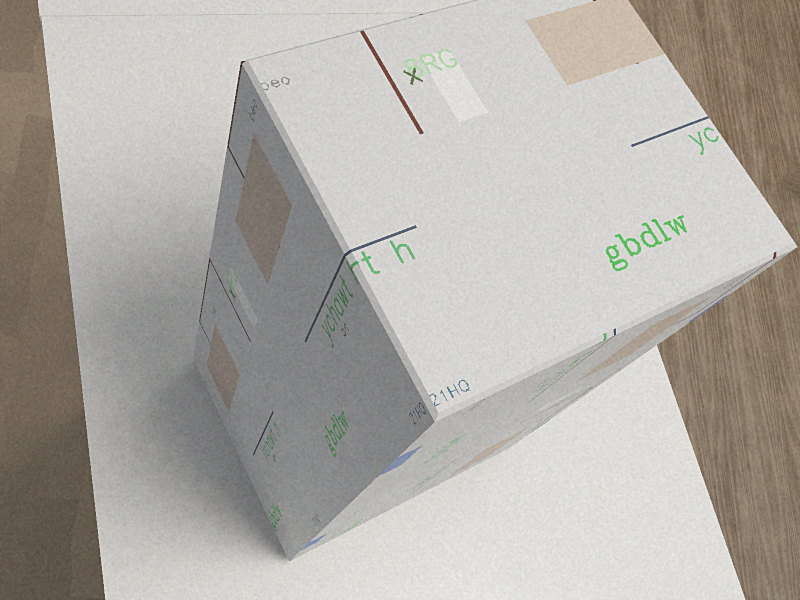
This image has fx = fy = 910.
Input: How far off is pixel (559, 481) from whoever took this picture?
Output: Approximately 27.5cm
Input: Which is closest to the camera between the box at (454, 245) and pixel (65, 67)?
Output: The box at (454, 245)
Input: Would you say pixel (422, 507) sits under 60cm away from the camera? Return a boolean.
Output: True
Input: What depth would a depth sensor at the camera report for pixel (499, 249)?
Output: Approximately 13.8cm
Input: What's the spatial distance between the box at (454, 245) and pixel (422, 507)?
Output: Approximately 14.2cm
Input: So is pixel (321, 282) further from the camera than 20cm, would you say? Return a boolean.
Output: False
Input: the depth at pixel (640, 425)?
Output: Approximately 29.0cm
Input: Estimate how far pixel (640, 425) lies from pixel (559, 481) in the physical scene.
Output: Approximately 3.6cm
